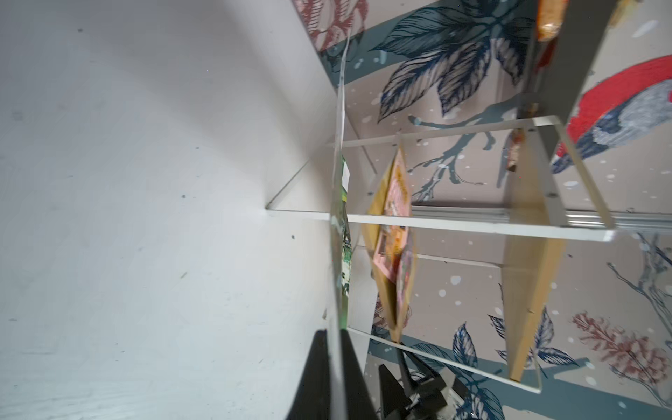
I want to know how far the spot at (x=200, y=118) is from the camera.
A: 17.2 inches B: 10.5 inches
Answer: B
depth of the spot at (x=416, y=332)
A: 30.8 inches B: 45.1 inches C: 14.4 inches D: 21.1 inches
Answer: A
Between the spot at (x=294, y=124) and the spot at (x=416, y=332), what's the distance?
A: 14.3 inches B: 28.9 inches
Answer: B
